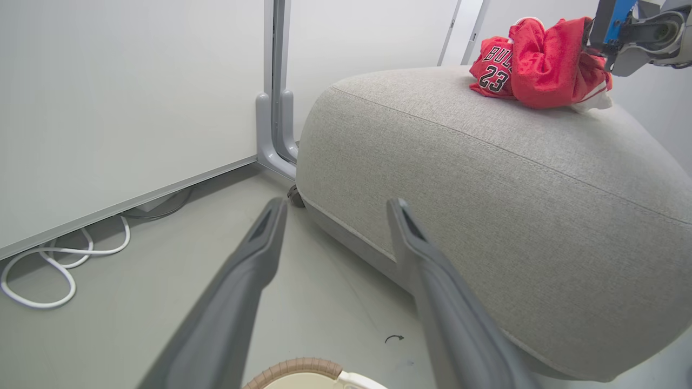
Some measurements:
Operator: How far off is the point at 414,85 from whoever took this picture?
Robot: 15.7 in
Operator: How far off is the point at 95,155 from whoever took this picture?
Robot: 16.2 in
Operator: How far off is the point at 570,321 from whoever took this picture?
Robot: 10.8 in
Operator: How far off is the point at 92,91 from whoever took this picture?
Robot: 14.8 in
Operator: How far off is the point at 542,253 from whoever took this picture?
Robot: 10.7 in
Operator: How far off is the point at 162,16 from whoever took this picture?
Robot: 15.9 in
